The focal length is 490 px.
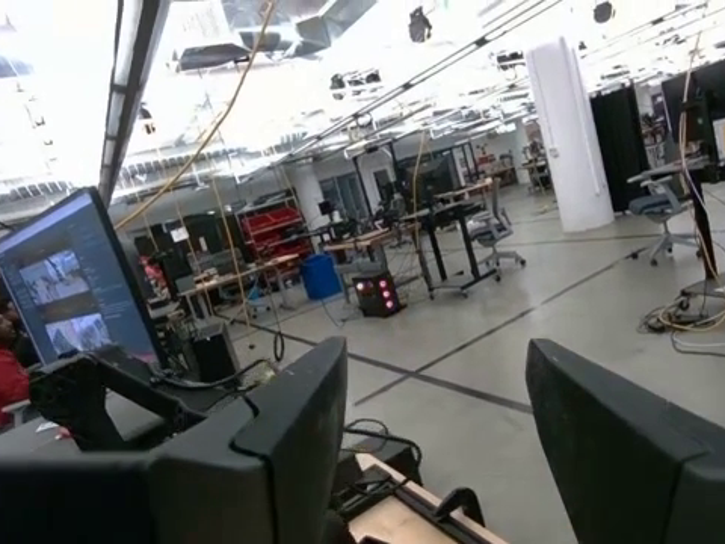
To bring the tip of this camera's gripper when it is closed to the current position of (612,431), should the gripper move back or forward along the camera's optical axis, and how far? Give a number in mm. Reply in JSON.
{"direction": "back", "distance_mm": 40}

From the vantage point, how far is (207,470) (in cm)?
4.6

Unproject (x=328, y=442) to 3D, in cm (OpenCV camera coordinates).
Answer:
(-0.6, 3.1, 8.8)

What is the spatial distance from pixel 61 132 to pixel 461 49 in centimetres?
402.4

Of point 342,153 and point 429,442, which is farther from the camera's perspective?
point 342,153

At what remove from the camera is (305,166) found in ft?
18.58

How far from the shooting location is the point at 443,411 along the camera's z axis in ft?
9.51

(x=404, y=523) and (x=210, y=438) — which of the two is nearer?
(x=210, y=438)

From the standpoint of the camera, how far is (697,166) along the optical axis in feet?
9.24

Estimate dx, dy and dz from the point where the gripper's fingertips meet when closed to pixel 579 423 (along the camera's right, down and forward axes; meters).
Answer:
(0.019, 0.006, -0.030)

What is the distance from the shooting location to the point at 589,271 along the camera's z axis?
15.042 ft

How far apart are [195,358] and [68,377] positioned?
326.3 cm

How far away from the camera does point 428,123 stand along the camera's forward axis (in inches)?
222.68

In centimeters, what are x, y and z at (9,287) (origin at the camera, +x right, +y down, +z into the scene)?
(-97.0, 4.4, 139.8)

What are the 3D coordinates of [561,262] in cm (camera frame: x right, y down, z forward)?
(213.4, -10.6, 512.9)

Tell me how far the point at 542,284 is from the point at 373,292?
1699mm

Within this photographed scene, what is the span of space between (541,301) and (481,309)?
555 mm

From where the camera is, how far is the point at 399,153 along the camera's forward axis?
227.37 inches

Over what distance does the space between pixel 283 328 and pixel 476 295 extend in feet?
7.16

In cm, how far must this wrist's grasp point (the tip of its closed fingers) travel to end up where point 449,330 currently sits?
417.6

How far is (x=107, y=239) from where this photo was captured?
1.01 m

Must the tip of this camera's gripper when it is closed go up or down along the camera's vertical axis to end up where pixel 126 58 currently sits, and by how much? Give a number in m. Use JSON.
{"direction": "up", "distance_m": 1.091}

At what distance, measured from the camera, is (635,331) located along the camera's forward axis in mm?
3129

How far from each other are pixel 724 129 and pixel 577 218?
9.258 feet

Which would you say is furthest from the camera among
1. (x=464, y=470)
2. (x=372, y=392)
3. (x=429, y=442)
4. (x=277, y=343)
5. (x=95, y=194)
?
(x=277, y=343)

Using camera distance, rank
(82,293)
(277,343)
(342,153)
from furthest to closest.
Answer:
(342,153) → (277,343) → (82,293)

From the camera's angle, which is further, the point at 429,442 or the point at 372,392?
the point at 372,392
